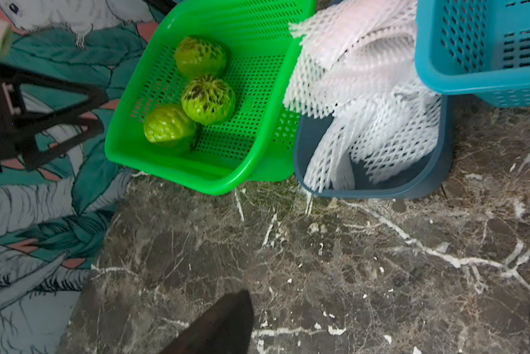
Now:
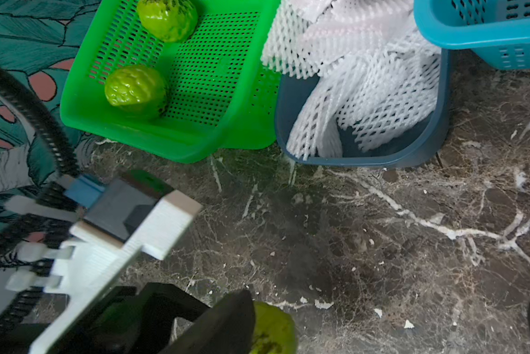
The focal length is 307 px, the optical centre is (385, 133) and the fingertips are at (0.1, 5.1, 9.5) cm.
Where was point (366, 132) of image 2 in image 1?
[377, 165]
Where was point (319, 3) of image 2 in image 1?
[333, 54]
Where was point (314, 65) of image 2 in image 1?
[329, 106]
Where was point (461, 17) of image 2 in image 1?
[459, 63]
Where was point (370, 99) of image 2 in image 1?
[379, 135]
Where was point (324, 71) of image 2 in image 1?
[338, 112]
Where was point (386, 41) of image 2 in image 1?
[392, 86]
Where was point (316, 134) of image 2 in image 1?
[330, 168]
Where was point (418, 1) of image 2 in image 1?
[419, 52]
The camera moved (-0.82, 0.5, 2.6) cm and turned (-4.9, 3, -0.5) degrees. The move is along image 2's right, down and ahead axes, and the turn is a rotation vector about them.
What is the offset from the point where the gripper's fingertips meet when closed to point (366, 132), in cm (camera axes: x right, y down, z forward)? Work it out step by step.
Match in image 1: (377, 165)
Lens distortion: small
Corrected for the turn = (377, 165) rotated by (4.9, -3, 0.5) degrees = (361, 139)
Shift in y = 139 − 132 = 7 px, too small to triangulate
Depth by eye ≈ 29.1 cm
Right of the camera = (x − centre x) × depth / focal length = (366 − 385) × 29.1 / 307 = -1.8 cm
Down from the camera = (y − centre y) × depth / focal length = (132 − 133) × 29.1 / 307 = -0.1 cm
From the fingertips = (right, down, depth) − fingertips = (-1.8, -0.1, 29.1) − (0.1, 5.1, 9.5) = (-1.9, -5.2, 19.6) cm
Would the fingertips close on that exact spot? no
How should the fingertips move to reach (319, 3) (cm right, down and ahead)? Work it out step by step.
Match in image 1: (333, 54)
Lens distortion: small, but non-square pixels can throw off triangulation
Depth by eye ≈ 24.5 cm
Right of the camera ≈ -5.3 cm
Down from the camera ≈ -9.7 cm
From the fingertips = (right, down, depth) − fingertips = (-5.3, -9.7, 24.5) − (0.1, 5.1, 9.5) = (-5.4, -14.8, 15.0) cm
Would the fingertips close on that exact spot? no
